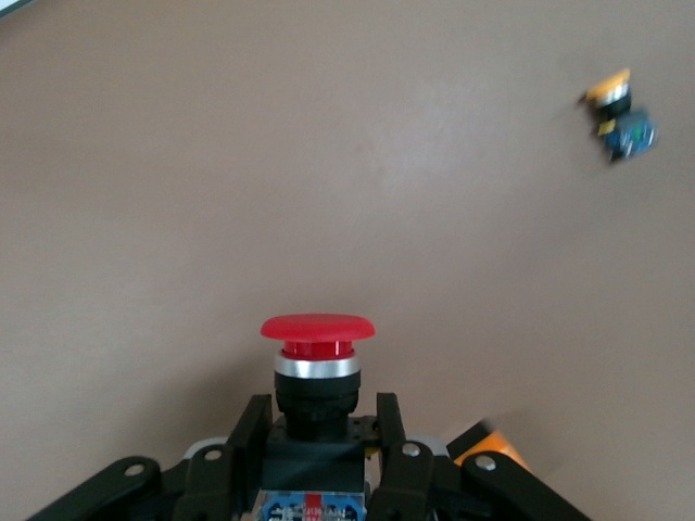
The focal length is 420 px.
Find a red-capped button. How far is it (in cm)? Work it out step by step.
Location: (315, 335)
Endpoints: (267, 337), (369, 337)
Span in pixels = 369 - 267 = 102 px
Actual span ≈ 3.4 cm
Distance = focal length * actual span / span in pixels = 420 * 3.4 / 102 = 14.0 cm
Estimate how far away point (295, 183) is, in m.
0.428
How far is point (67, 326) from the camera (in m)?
0.431
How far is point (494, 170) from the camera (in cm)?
43.2
